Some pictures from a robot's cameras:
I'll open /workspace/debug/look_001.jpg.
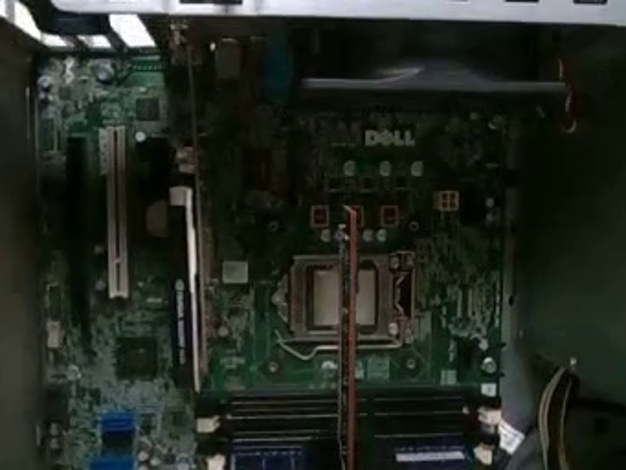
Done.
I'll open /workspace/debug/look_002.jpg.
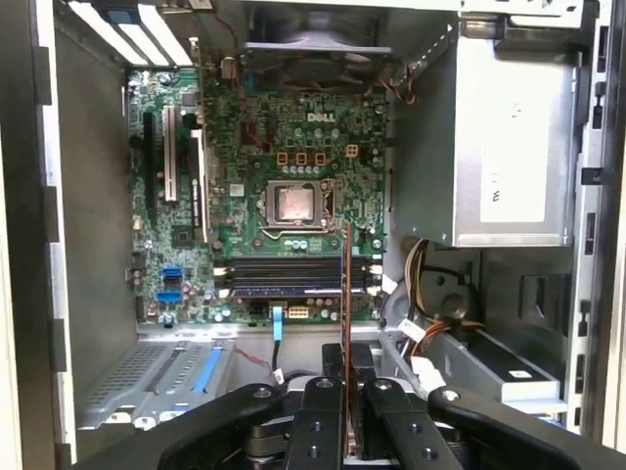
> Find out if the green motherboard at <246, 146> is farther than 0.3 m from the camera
Yes
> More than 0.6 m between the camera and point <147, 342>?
No
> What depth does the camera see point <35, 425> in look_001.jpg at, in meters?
0.358
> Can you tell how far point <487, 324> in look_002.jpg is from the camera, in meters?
0.388
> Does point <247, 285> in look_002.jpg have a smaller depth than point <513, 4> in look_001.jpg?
No
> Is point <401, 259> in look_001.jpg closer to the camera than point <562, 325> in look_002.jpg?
No
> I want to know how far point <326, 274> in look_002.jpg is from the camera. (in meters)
0.379
